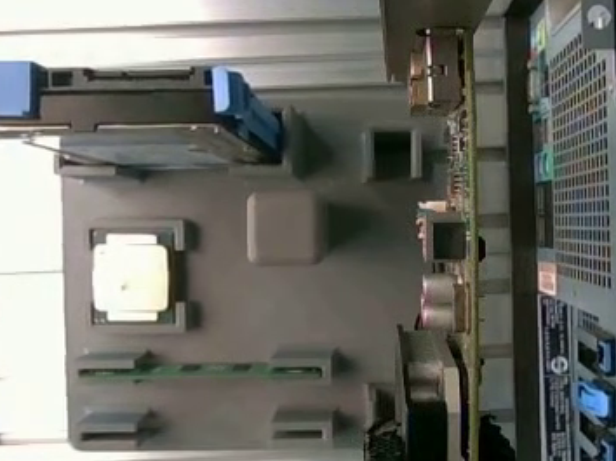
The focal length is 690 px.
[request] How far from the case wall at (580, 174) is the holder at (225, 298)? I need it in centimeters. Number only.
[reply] 22.0
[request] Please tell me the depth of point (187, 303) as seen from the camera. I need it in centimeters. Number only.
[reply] 42.2
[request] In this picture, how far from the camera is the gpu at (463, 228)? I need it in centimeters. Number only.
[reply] 14.4
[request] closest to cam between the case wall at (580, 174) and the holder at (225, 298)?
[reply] case wall
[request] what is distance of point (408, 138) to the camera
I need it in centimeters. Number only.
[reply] 37.1
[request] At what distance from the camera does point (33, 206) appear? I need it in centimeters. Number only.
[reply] 43.9
